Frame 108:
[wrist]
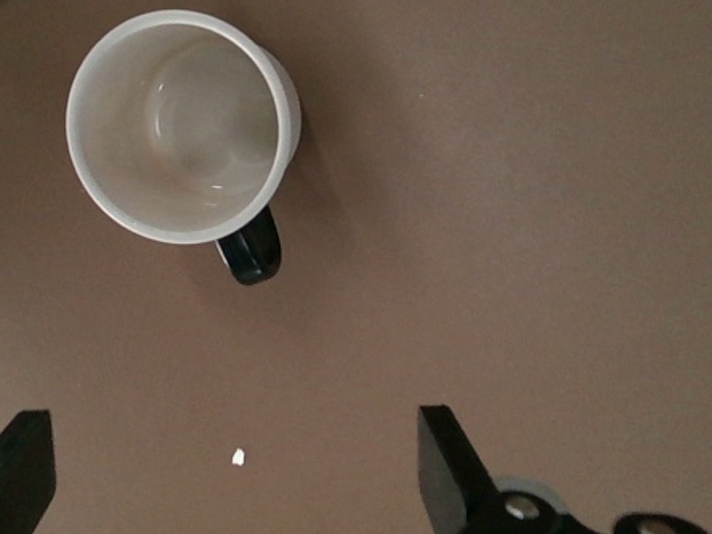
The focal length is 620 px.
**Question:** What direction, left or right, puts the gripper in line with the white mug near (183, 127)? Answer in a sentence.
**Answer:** With the gripper as reference, the white mug near (183, 127) sits to the left.

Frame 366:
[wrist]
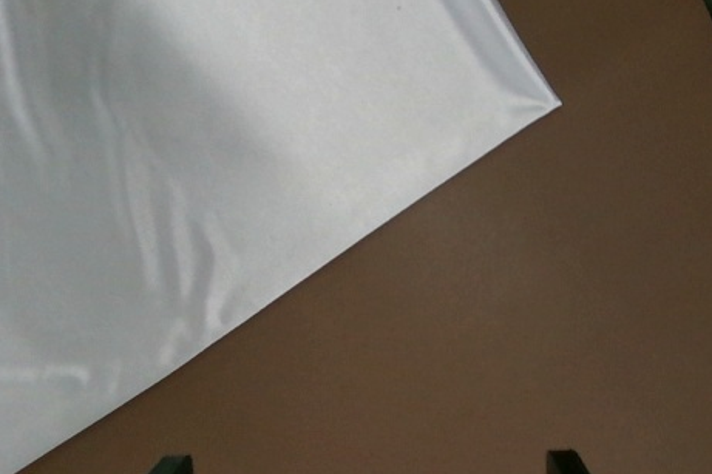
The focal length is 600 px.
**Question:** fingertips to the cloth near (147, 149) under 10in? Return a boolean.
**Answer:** False

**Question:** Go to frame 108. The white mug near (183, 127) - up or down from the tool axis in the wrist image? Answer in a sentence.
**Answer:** Per the wrist feed, pointing the jaws at the white mug near (183, 127) needs a move up.

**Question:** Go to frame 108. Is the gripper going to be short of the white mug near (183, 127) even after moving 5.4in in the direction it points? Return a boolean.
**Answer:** True

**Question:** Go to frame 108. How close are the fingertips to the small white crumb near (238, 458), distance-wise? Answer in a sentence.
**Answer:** The distance from the fingertips to the small white crumb near (238, 458) is 8.9in.

